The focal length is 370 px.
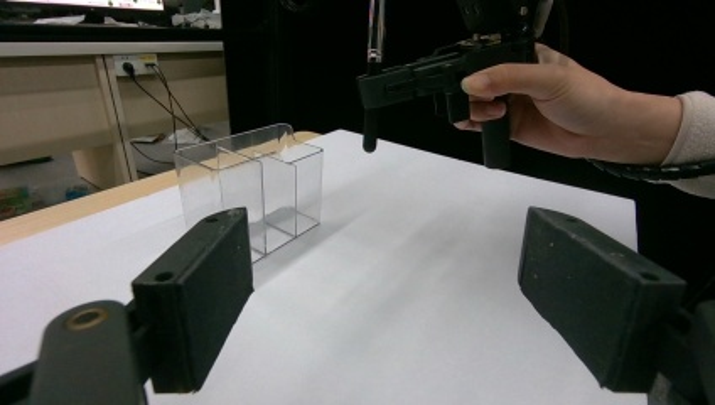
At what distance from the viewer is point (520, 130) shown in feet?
1.062

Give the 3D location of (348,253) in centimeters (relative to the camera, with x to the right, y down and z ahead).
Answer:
(-0.9, 5.0, 36.1)

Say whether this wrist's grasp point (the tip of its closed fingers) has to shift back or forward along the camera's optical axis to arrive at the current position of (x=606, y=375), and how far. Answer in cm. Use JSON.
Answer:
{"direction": "back", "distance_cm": 4.1}

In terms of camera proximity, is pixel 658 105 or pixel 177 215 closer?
pixel 658 105

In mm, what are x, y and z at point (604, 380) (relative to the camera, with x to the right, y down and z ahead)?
(50, 36, 73)

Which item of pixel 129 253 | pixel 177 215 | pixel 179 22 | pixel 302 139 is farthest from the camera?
pixel 179 22

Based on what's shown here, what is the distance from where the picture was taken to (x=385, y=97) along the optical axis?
28.7 centimetres

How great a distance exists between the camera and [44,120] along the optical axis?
51.30 inches

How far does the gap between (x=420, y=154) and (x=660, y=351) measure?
0.592 m

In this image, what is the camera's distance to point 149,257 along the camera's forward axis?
1.086 ft

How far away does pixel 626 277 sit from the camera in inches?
2.64

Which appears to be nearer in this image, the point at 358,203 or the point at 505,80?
the point at 505,80

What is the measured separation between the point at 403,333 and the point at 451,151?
36.11 inches

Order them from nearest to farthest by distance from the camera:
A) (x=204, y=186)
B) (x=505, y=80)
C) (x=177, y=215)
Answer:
(x=505, y=80), (x=204, y=186), (x=177, y=215)

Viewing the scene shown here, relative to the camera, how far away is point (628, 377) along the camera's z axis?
7.0 centimetres

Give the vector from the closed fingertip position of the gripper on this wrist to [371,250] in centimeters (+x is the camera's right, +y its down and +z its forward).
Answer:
(0.5, 4.1, 25.5)

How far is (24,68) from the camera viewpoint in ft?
3.983

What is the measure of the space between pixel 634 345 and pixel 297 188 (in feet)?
1.005

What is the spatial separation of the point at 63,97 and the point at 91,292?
4.642 ft

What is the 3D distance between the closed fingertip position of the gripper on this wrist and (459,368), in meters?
0.184

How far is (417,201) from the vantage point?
0.474 meters

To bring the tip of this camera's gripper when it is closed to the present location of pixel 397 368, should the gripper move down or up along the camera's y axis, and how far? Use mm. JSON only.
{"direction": "down", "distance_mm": 105}

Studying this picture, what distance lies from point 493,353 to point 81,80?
1.642 m

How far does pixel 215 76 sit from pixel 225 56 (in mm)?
401

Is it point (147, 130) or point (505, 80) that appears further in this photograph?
point (147, 130)

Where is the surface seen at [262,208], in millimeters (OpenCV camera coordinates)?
(-83, 5, 319)

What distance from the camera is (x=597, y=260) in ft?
0.243
